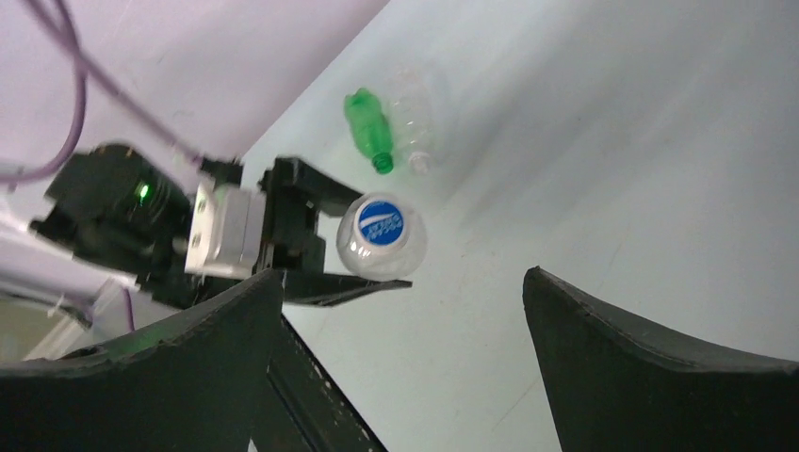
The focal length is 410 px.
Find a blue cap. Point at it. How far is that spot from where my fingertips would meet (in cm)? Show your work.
Where the fingertips would meet: pixel (400, 275), depth ≈ 14.9 cm
Blue cap: pixel (381, 221), depth ≈ 21.7 cm
Ahead = object depth - fingertip depth = 21.7 - 14.9 = 6.8 cm
Right of the fingertips ≈ -1.1 cm
Down from the fingertips ≈ -2.0 cm
Distance = sqrt(ahead^2 + right^2 + down^2) = sqrt(6.8^2 + (-1.1)^2 + (-2.0)^2) = 7.2 cm
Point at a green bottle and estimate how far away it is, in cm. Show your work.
Position in the image: (370, 129)
Edges: (354, 138), (388, 125)
Span in the image = sqrt((388 - 354)^2 + (138 - 125)^2) = 36 px
Actual span ≈ 5.6 cm
Distance = focal length * actual span / span in the image = 410 * 5.6 / 36 = 63.8 cm
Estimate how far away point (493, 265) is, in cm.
47.8
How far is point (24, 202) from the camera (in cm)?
66.0
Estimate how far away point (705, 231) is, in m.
0.40
